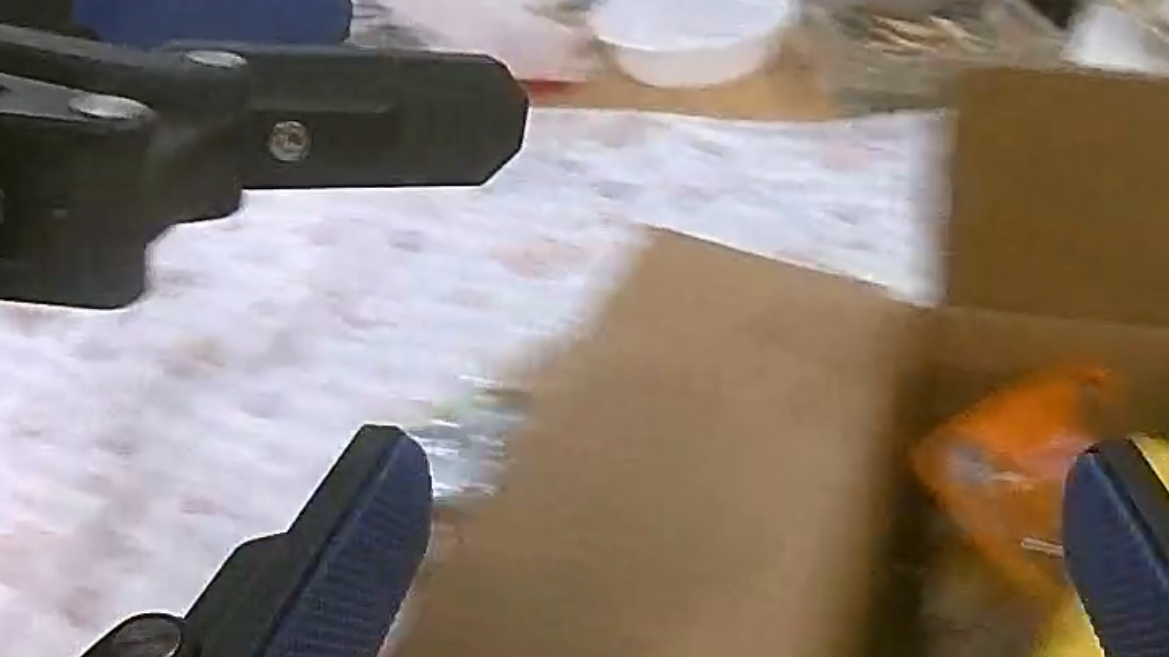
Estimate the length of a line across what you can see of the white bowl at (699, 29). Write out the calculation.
True size ≈ 13.0 cm
Opposite edges: (594, 33), (784, 33)
Size in pixels = 784 - 594 = 190 px
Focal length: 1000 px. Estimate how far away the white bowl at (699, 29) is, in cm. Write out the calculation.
Distance from the camera = focal length * true size / size in pixels = 1000 * 13.0 / 190 = 68.4 cm
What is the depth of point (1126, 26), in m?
0.452
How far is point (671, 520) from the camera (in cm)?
19.3
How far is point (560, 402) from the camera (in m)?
0.221
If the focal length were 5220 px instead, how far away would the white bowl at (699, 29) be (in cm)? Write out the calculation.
Distance from the camera = focal length * true size / size in pixels = 5220 * 13.0 / 190 = 357.2 cm
